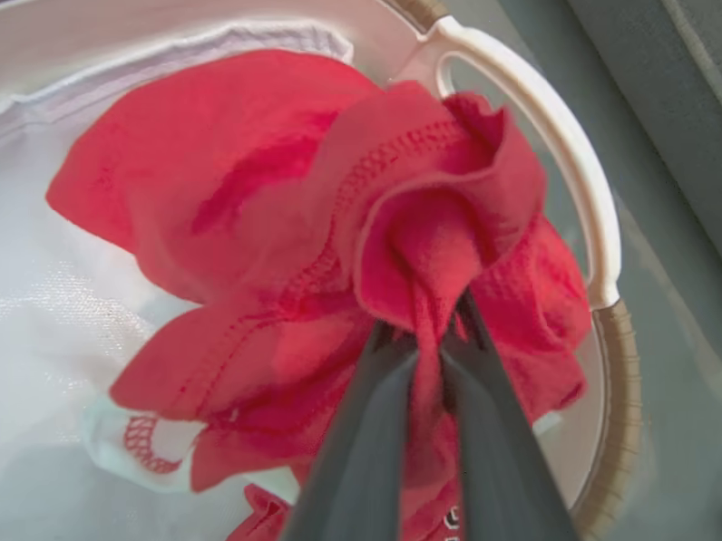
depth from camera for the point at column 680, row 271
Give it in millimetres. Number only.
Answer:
356
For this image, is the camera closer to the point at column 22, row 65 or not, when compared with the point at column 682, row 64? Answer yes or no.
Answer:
yes
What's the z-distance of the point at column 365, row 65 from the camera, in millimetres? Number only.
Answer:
166
